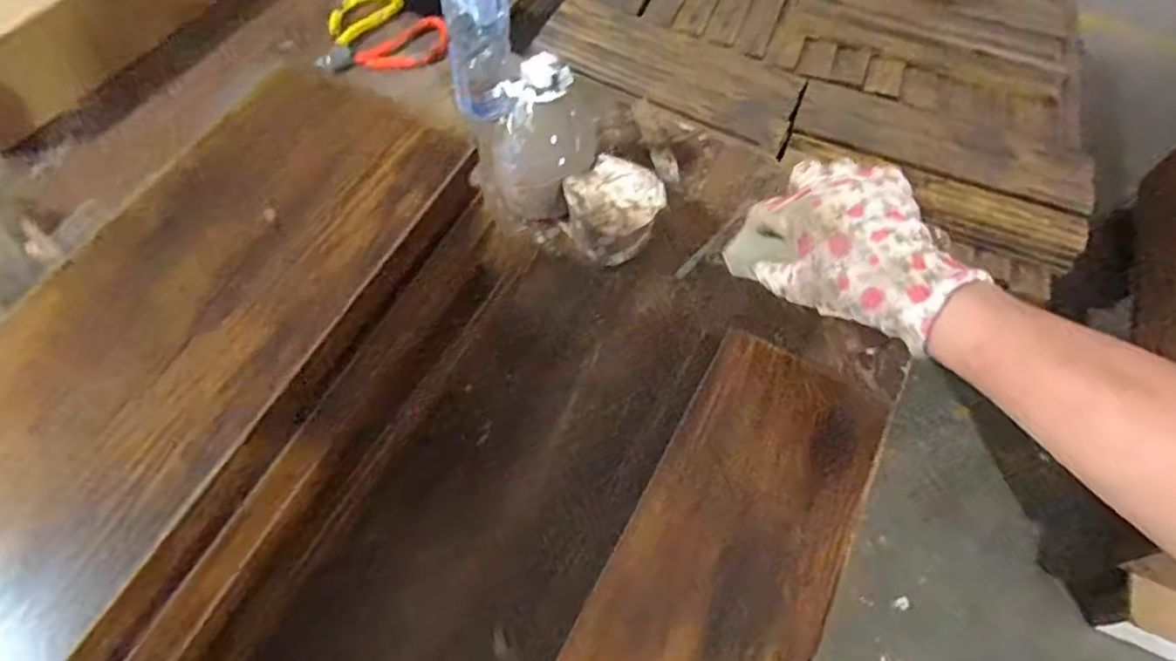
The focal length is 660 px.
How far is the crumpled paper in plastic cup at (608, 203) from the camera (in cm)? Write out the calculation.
Endpoints: (612, 155), (612, 266)
Physical size ≈ 9.7 cm
Size in pixels = 266 - 155 = 111 px
Depth = focal length * physical size / size in pixels = 660 * 9.7 / 111 = 57.7 cm
